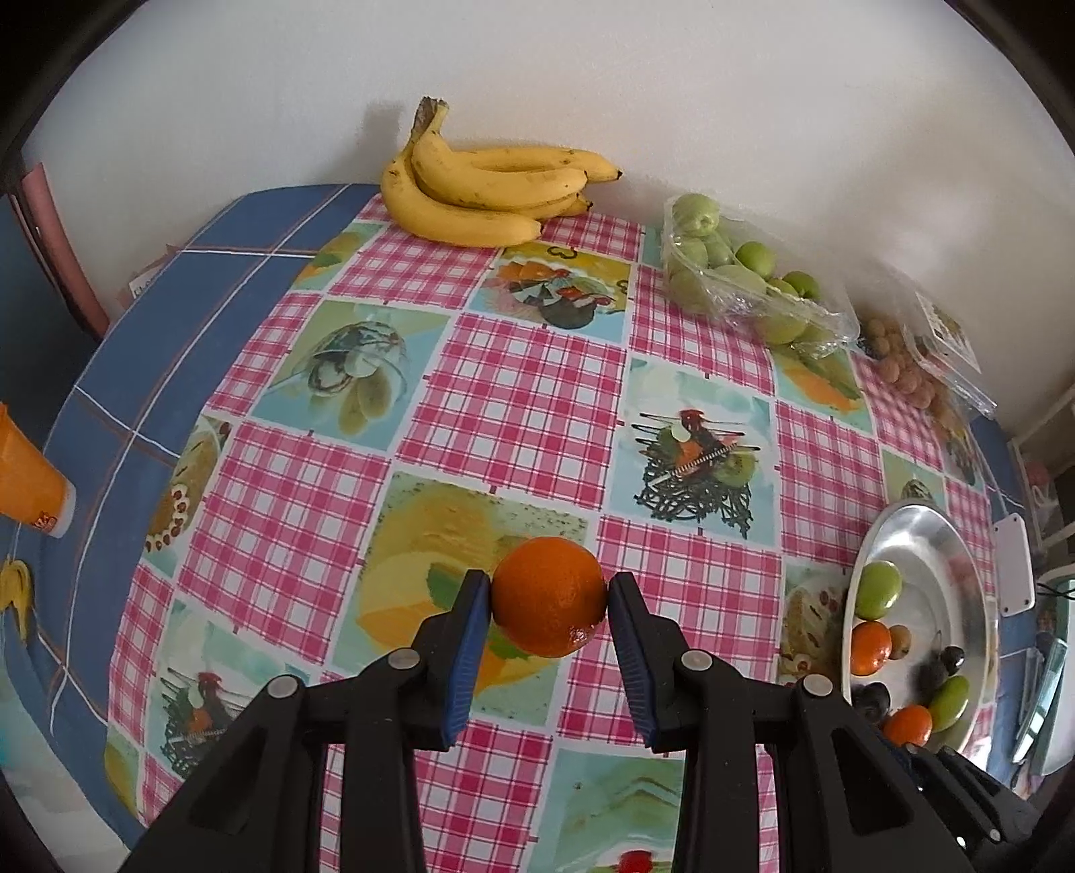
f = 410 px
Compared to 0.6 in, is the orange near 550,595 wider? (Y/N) Y.
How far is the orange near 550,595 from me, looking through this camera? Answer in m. 0.112 m.
